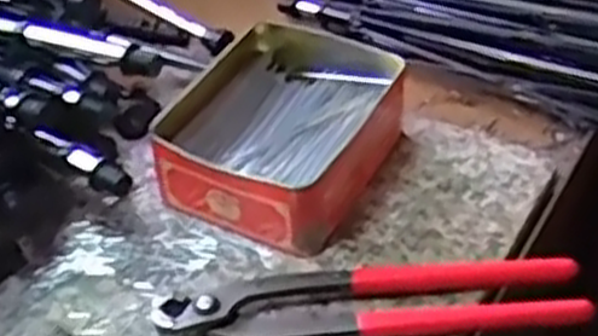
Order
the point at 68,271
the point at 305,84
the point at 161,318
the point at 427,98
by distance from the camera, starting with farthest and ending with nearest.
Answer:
the point at 427,98, the point at 305,84, the point at 68,271, the point at 161,318

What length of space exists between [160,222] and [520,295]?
0.612ft

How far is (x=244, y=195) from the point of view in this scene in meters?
0.471

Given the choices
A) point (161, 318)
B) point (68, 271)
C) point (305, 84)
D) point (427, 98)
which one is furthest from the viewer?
point (427, 98)

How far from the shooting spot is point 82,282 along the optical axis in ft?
1.580

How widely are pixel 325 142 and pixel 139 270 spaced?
11.8 centimetres

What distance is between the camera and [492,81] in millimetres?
588

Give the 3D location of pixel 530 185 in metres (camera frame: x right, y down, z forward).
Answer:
(0.122, 0.009, 0.512)

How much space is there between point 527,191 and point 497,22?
14.0cm

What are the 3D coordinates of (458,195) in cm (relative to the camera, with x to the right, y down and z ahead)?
(8.5, 1.4, 51.6)

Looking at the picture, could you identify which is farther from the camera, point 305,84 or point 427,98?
point 427,98

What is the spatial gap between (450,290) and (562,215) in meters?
1.092

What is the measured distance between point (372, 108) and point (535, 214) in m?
0.103

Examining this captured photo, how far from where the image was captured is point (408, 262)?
0.483 metres

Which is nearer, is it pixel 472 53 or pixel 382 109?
pixel 382 109

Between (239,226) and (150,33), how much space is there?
0.473 feet

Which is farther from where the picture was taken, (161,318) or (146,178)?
(146,178)

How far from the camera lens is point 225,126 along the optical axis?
1.702 feet

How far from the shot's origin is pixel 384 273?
460mm

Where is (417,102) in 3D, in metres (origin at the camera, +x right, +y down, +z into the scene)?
(0.077, -0.043, 0.630)

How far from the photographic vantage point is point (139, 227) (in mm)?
507

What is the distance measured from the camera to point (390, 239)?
1.615ft

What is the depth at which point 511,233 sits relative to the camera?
493 mm
